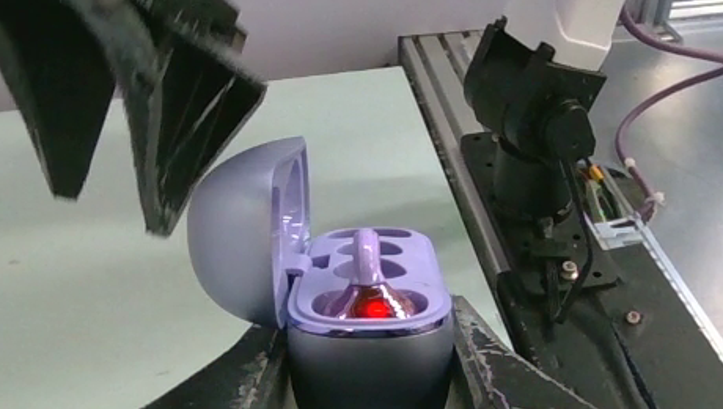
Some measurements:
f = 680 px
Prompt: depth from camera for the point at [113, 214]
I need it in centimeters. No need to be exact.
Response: 57

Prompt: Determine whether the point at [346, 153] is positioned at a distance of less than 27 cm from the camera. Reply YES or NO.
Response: NO

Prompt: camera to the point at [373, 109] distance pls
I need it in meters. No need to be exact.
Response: 0.68

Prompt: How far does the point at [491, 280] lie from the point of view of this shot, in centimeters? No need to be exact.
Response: 50

